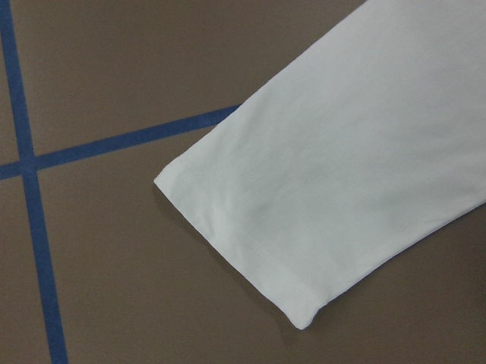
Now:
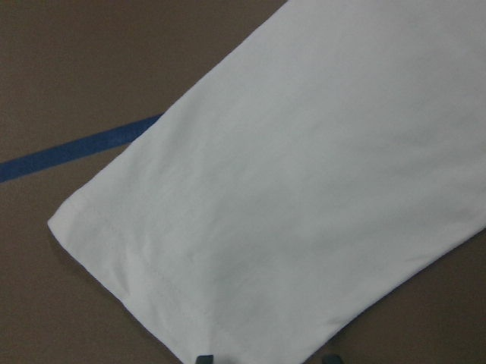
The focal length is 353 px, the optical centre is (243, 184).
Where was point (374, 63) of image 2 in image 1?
[405, 72]
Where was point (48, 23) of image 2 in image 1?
[155, 32]
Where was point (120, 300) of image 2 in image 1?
[208, 240]
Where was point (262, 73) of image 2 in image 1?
[318, 76]
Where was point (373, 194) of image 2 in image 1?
[402, 171]
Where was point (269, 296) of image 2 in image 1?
[320, 242]
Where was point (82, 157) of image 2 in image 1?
[180, 134]
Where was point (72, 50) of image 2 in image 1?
[173, 53]
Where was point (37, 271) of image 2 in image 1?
[146, 216]
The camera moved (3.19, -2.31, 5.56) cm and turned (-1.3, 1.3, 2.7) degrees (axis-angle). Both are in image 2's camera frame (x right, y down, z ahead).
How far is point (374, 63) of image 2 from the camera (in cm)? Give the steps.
In image 1: (405, 72)
Lens distortion: small
Corrected for the turn = (405, 72) rotated by (1.3, -1.3, -2.7) degrees = (391, 57)
Disparity in x = 391 - 374 = 17 px
Pixels from centre = 391 - 243 = 148 px
Depth = (focal length * move right - pixels from centre * move ahead) / disparity = (353 * 3.19 - 148 * 5.56) / 17 = (1126.07 - 822.88) / 17 = 303.19 / 17 = 17.8 cm
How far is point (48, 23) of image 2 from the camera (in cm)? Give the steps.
In image 1: (155, 32)
Lens distortion: small
Corrected for the turn = (155, 32) rotated by (1.3, -1.3, -2.7) degrees = (138, 26)
Disparity in x = 138 - 48 = 90 px
Pixels from centre = 138 - 243 = -105 px
Depth = (focal length * move right - pixels from centre * move ahead) / disparity = (353 * 3.19 - (-105) * 5.56) / 90 = (1126.07 - (-583.8)) / 90 = 1709.87 / 90 = 19.0 cm
